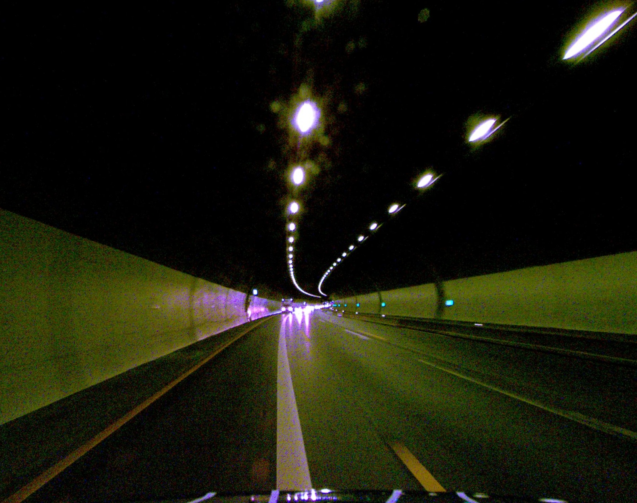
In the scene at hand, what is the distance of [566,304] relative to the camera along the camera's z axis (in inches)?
159

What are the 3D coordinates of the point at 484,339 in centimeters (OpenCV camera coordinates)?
(592, 325, 1358)

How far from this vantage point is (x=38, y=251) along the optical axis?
5.46 meters

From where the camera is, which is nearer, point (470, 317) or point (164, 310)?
point (164, 310)

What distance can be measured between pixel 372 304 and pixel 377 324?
31.0 meters

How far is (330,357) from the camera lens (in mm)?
10857

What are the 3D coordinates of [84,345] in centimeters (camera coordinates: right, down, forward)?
(-483, 190, 672)

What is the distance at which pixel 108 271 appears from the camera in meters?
7.88

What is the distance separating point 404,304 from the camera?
39.7 meters

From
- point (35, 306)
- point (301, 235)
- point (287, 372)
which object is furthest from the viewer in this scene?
point (301, 235)

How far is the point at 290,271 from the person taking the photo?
198 ft

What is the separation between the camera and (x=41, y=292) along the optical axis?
5.60 meters

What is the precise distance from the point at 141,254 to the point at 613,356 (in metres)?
9.60

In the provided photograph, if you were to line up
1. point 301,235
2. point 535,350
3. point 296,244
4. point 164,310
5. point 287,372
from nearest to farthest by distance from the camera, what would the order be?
point 535,350
point 287,372
point 164,310
point 301,235
point 296,244

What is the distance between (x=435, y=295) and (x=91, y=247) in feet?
94.9

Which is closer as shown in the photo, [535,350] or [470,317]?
[535,350]

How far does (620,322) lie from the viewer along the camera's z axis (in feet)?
11.5

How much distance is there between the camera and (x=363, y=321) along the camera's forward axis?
1125 inches

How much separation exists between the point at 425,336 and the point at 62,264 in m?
14.1

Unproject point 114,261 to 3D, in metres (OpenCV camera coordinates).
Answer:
(-4.80, 0.21, 7.98)

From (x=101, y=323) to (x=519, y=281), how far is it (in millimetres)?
20339

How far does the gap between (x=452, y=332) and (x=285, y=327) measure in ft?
42.8
